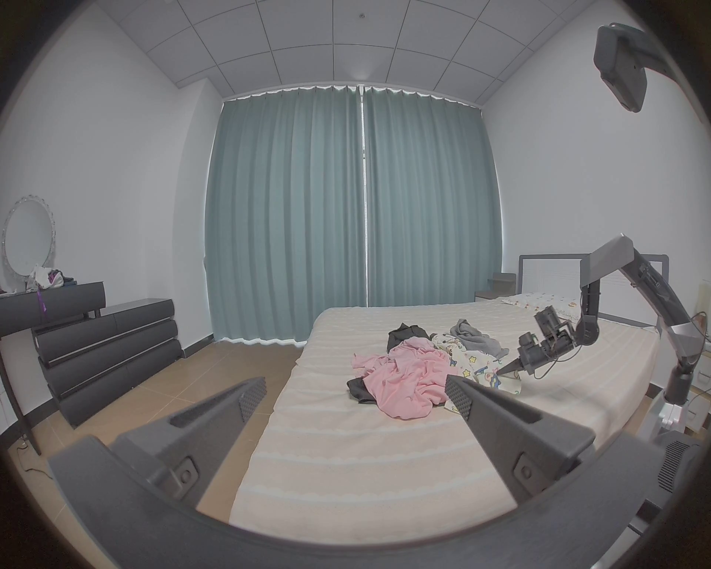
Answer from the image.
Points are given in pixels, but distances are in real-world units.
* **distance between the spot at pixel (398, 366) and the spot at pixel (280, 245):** 1.63 m
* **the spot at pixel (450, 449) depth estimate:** 0.27 m
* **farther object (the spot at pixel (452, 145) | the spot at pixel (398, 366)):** The spot at pixel (452, 145)
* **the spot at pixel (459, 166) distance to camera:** 1.76 m
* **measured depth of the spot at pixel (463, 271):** 1.87 m
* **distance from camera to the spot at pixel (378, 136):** 1.68 m
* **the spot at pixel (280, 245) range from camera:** 1.75 m
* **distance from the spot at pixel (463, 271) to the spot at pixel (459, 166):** 1.18 m
